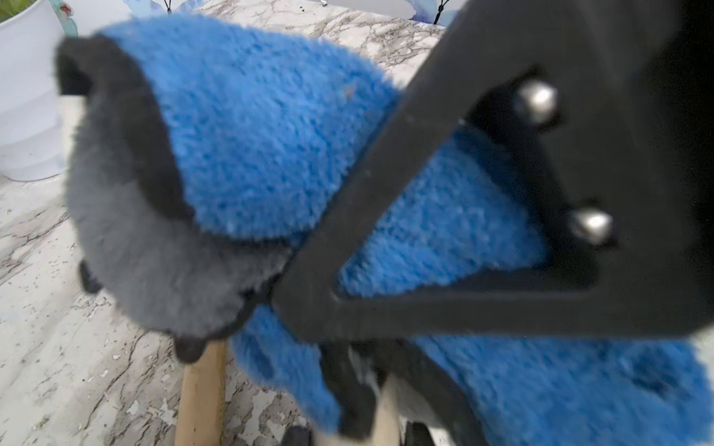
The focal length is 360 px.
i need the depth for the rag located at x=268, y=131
Close to 0.061 meters.
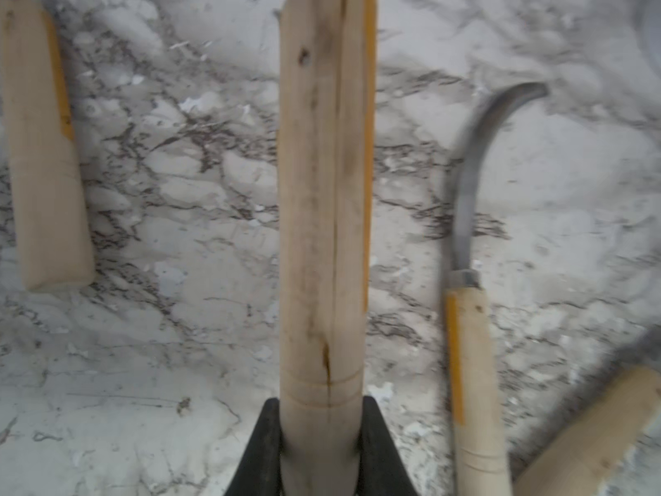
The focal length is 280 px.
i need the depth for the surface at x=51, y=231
Close to 0.106 meters.
